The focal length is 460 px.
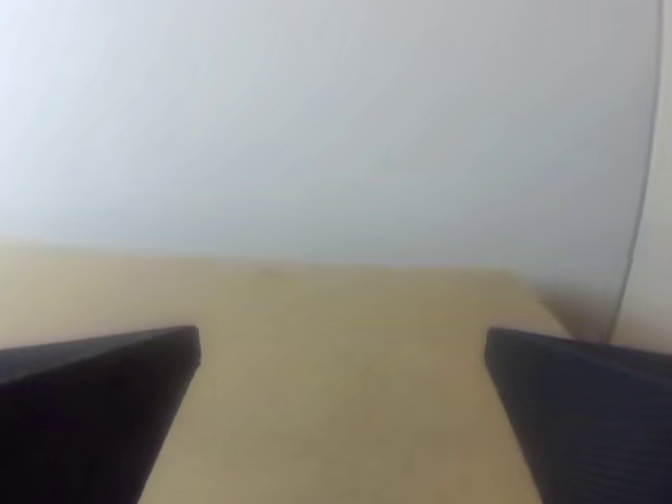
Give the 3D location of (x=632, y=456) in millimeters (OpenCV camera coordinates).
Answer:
(44, 32, 54)

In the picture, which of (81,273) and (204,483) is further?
(81,273)

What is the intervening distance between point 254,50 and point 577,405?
621 millimetres

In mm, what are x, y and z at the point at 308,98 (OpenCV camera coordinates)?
(-39, -211, 614)

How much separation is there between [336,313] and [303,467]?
206 millimetres

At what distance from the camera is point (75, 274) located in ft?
1.610

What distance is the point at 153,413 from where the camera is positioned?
3.28 inches

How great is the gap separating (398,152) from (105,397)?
0.612 m

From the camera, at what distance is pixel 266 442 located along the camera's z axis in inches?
11.06

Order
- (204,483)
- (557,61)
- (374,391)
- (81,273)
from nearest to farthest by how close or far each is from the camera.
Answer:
(204,483) → (374,391) → (81,273) → (557,61)

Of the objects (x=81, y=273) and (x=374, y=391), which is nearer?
(x=374, y=391)

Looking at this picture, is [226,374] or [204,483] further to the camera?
[226,374]

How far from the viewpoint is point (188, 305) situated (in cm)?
45.2

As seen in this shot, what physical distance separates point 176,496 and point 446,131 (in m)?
0.570

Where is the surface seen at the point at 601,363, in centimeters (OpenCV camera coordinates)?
(4.3, 1.9, 6.4)

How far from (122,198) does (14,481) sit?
0.688 m

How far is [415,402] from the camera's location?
0.328 metres

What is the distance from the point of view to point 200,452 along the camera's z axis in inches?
10.47

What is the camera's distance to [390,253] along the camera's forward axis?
0.696 m

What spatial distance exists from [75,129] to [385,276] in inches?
20.35

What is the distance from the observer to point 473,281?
0.539m

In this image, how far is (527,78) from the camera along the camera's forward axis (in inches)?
23.80

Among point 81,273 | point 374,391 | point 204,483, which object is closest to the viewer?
point 204,483
